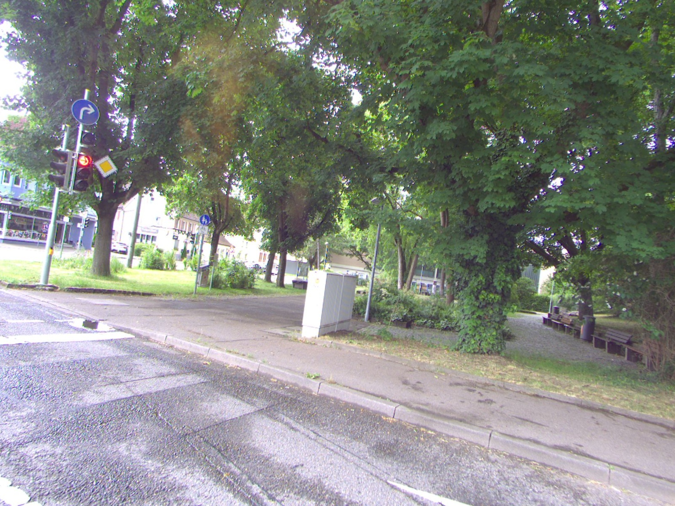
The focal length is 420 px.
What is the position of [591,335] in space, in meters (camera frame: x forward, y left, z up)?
(17.14, -10.65, -3.31)

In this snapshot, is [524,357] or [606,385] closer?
[606,385]

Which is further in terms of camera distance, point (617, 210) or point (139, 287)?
point (139, 287)

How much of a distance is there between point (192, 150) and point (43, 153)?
22.0 feet

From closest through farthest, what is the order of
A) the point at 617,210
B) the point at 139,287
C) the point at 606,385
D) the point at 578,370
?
the point at 617,210 → the point at 606,385 → the point at 578,370 → the point at 139,287

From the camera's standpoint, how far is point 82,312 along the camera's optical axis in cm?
829

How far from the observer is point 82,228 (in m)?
38.9

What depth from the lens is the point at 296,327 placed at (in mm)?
10734

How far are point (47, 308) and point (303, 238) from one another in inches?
750

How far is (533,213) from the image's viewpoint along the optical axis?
7065 millimetres

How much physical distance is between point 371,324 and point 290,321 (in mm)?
3114

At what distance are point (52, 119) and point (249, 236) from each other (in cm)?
1762

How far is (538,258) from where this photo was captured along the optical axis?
101 ft

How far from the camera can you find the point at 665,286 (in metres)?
6.72

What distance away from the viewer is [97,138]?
50.1ft

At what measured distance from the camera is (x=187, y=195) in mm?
27155

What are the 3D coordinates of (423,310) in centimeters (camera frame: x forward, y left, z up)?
(1697, -355, -227)

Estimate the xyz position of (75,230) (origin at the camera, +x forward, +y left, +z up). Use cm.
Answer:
(4527, 2807, 236)

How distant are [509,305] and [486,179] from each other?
306cm

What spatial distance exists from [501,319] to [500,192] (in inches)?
116

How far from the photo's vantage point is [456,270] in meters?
7.69

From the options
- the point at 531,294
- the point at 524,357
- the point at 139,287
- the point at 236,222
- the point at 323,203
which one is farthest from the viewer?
the point at 531,294

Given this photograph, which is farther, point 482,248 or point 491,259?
point 491,259
